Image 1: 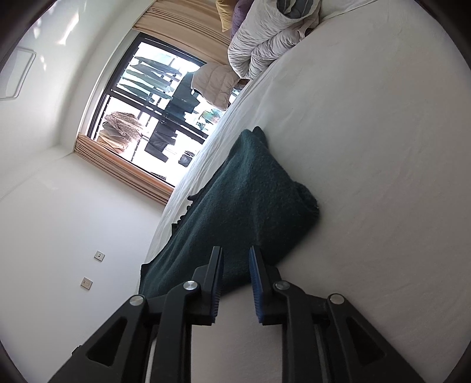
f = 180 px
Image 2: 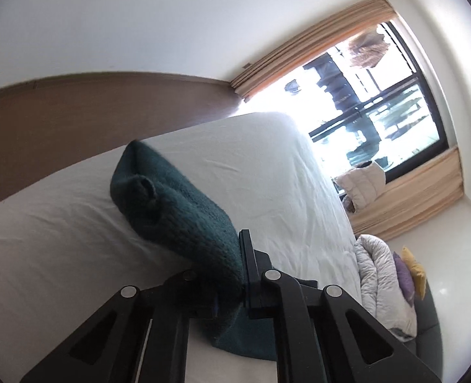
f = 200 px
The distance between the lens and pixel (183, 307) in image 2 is 0.06 metres.
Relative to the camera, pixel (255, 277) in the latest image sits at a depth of 0.08 metres.
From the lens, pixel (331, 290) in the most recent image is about 0.06 metres away.
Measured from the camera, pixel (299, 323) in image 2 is 0.05 metres away.
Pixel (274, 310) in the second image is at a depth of 0.07 metres.
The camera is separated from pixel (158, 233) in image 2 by 0.07 metres.
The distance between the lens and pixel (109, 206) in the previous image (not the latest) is 1.78 metres.
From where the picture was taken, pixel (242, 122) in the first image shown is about 0.46 metres away.
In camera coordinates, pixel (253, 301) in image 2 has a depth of 0.07 metres.
